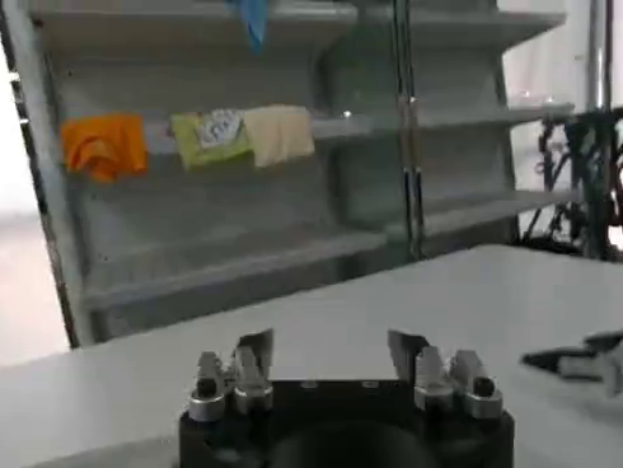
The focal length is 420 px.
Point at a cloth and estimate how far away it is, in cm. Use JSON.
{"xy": [103, 140], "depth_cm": 99.4}
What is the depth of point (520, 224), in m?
2.184
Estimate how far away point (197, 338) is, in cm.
53.3
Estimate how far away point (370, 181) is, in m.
1.444
